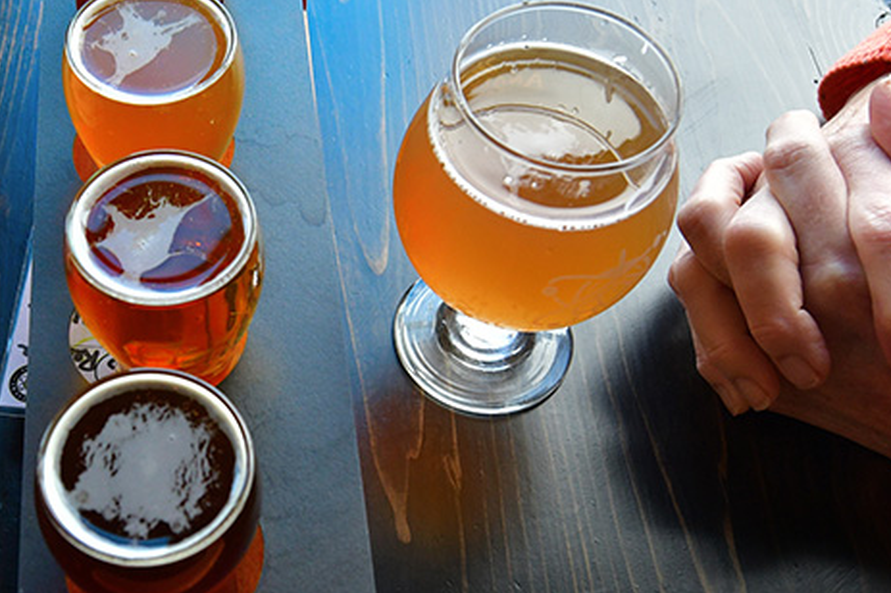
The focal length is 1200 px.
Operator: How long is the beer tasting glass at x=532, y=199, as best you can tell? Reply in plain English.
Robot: About 14 cm, I think.
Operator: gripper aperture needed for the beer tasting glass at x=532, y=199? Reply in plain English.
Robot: Approximately 9 cm.
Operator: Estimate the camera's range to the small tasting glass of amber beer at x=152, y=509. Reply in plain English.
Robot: Estimated at 32 cm.
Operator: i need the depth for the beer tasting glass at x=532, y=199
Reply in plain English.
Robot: I'd estimate 38 cm.
